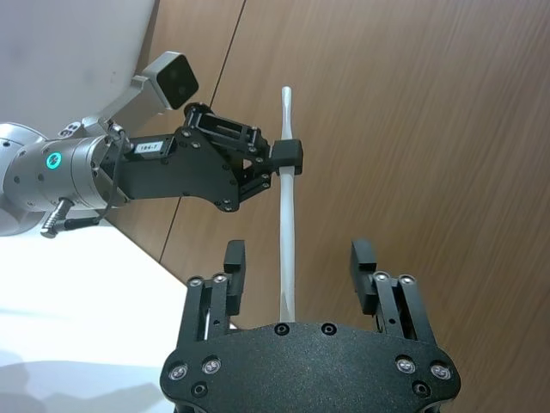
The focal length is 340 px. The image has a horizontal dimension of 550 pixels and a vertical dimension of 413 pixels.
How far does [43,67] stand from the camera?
3.359ft

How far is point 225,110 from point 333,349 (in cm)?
74.9

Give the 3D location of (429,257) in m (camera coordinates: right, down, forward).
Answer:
(0.199, 0.067, 0.439)

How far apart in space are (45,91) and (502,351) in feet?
4.256

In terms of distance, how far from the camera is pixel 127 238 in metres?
1.001

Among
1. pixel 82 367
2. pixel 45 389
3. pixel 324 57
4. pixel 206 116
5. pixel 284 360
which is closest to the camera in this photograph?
pixel 284 360

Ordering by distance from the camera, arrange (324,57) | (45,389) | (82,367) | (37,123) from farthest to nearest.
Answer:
1. (37,123)
2. (324,57)
3. (82,367)
4. (45,389)

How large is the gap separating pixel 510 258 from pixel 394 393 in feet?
1.223

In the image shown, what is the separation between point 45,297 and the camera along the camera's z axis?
1.790ft

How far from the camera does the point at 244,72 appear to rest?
77.0 cm

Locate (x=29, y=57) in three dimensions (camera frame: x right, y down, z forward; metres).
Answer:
(-0.732, -0.442, 0.991)

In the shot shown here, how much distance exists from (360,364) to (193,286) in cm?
8.0

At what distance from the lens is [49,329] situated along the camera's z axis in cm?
46.8

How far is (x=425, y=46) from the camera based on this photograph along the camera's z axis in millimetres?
494

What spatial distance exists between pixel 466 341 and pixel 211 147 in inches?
14.96

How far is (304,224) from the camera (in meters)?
0.560

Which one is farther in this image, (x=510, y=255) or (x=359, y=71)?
(x=359, y=71)

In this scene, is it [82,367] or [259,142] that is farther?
[82,367]

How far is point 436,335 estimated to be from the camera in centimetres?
42.1

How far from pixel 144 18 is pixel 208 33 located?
1.430 ft

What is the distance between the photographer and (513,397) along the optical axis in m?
0.369

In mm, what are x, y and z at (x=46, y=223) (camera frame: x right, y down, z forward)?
(-171, 13, 249)

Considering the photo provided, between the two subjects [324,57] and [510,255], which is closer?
[510,255]
